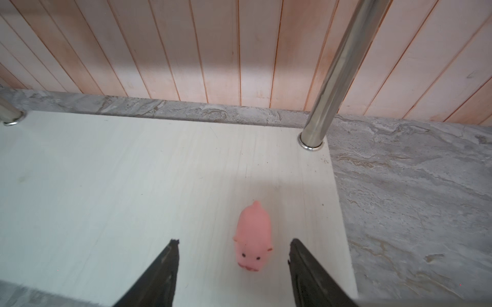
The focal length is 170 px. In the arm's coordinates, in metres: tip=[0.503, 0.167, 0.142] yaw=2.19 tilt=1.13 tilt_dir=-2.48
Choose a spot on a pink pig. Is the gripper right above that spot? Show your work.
Pink pig: at (253, 231)
Going straight down, the gripper lands at: (241, 262)
Gap right in the image ≈ 0.010 m
Gap up in the image ≈ 0.020 m
Image right, in the arm's axes = (cos(yaw), sin(yaw)) = (cos(2.19), sin(2.19)) = (-0.580, 0.814)
Image up, in the arm's axes = (-sin(yaw), cos(yaw)) = (-0.814, -0.580)
Move = gap right * image right + gap up * image up = 0.010 * (-0.580, 0.814) + 0.020 * (-0.814, -0.580) = (-0.022, -0.003) m
Target = tip + move = (0.503, 0.167) + (-0.022, -0.003) = (0.481, 0.164) m
Distance to move = sqrt((-0.022)^2 + (-0.003)^2) = 0.022 m
Lined up (within 0.02 m)? 0.022 >= 0.02, so no
